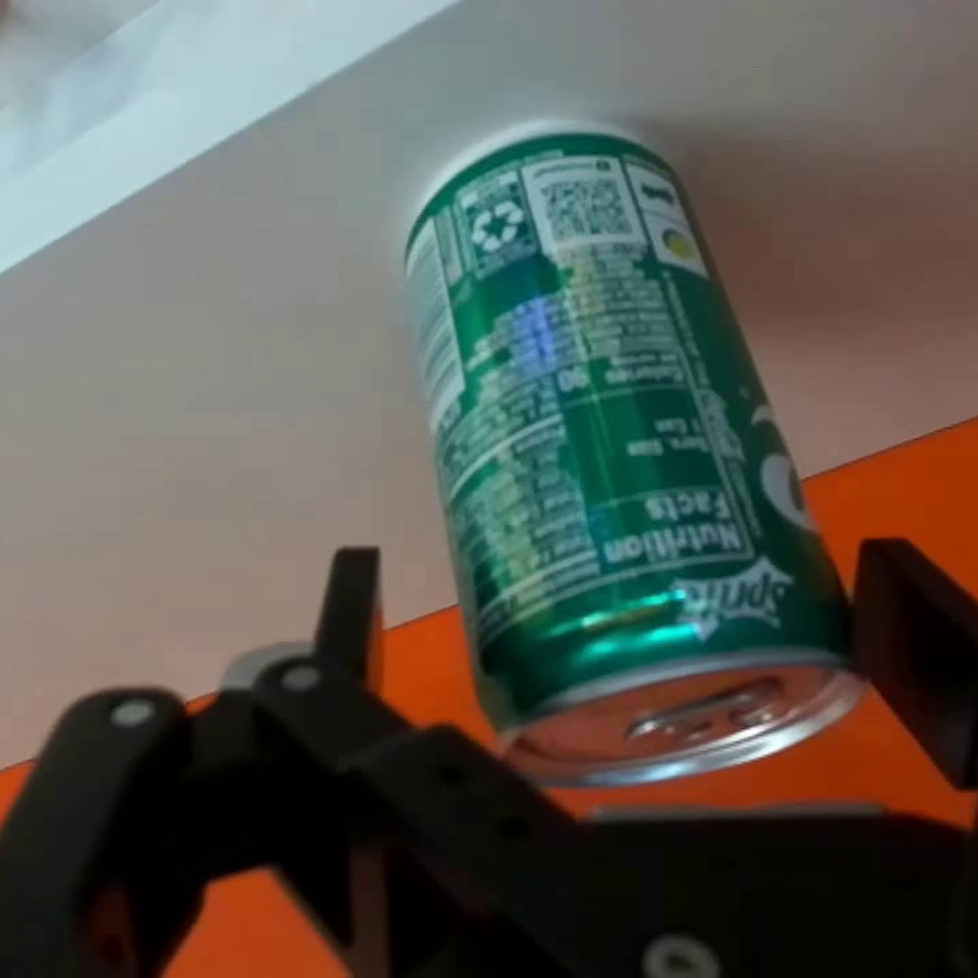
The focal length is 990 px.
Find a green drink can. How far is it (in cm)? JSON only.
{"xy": [645, 572], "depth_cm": 13.7}
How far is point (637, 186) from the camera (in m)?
0.173
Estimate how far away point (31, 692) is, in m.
0.351
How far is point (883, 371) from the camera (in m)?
0.261
